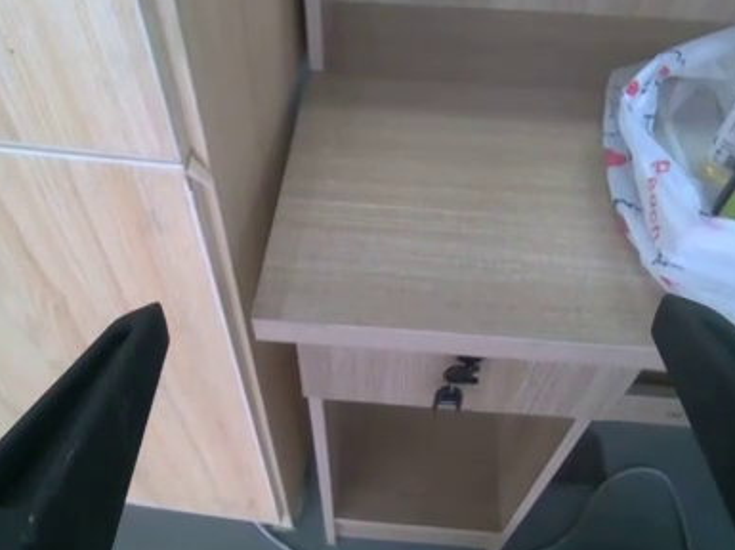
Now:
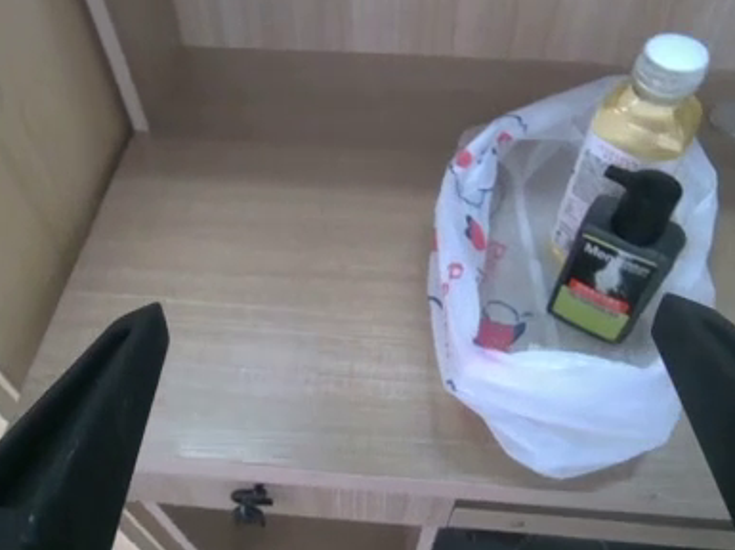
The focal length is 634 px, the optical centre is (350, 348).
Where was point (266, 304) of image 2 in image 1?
[463, 210]
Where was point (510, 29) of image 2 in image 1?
out of view
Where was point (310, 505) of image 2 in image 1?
[496, 388]
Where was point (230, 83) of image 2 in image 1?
[386, 31]
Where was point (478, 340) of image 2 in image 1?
[702, 213]
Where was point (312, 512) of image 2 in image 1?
[488, 405]
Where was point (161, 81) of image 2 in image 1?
[331, 26]
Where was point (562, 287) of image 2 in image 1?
[734, 192]
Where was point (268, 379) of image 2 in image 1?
[478, 268]
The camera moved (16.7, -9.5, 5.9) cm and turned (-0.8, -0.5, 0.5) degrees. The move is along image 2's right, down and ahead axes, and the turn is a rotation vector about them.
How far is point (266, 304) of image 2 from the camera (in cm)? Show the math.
Match in image 1: (463, 210)
Lens distortion: small
With the camera's turn undone = (463, 210) rotated by (0.8, 0.5, -0.5) degrees = (468, 199)
Disparity in x = 468 - 266 = 202 px
Pixels from centre = 468 - 350 = 118 px
Depth = (focal length * move right - pixels from centre * move ahead) / disparity = (634 * 16.7 - 118 * 5.9) / 202 = (10587.8 - 696.2) / 202 = 9891.6 / 202 = 49.0 cm
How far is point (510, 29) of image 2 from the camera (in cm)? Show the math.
Match in image 1: out of view, so can't triangulate
Estimated depth ≈ 63.6 cm
